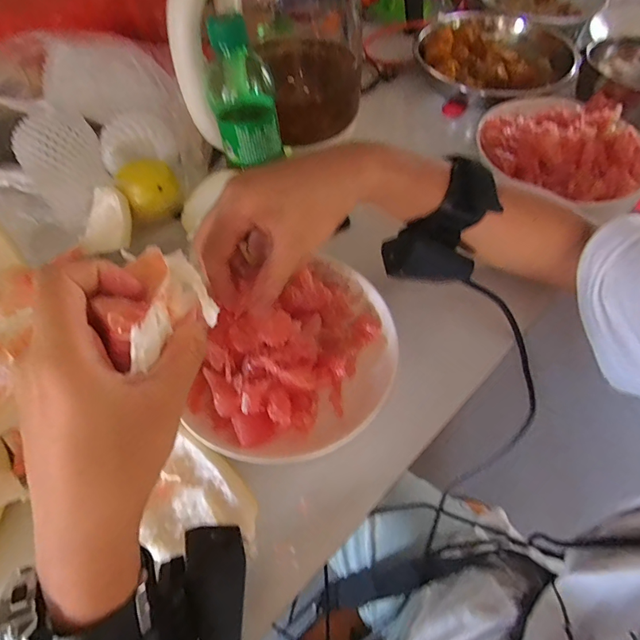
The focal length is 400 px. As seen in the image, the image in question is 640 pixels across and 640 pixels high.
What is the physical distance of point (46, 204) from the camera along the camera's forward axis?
1.216 ft

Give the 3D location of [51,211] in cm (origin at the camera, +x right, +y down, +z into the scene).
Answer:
(-25.6, -10.4, 37.2)

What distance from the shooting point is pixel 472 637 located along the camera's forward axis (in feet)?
1.18

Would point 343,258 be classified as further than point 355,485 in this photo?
Yes

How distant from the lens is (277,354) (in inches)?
11.57

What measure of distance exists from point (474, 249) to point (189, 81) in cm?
28.5

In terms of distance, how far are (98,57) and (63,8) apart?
6.52 inches

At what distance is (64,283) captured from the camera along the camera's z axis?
16.2 centimetres

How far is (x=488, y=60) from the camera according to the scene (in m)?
0.53

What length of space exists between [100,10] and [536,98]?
1.733 ft

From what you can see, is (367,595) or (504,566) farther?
(367,595)

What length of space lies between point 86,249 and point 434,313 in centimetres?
32.3

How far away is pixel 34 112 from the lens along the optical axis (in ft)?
1.22

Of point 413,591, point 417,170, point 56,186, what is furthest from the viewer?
point 413,591

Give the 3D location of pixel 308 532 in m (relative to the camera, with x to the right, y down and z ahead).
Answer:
(-0.008, 0.143, 0.269)

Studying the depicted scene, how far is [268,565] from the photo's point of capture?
25.3 cm

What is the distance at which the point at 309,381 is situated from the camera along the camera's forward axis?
28.1 cm

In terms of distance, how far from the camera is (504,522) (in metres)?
0.49

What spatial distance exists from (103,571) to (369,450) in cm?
18.6

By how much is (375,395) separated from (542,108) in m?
0.38

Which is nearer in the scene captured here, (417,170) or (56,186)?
(417,170)

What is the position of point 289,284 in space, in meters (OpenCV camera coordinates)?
(-0.024, -0.028, 0.307)

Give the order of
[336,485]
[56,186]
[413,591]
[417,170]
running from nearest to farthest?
[417,170], [336,485], [56,186], [413,591]
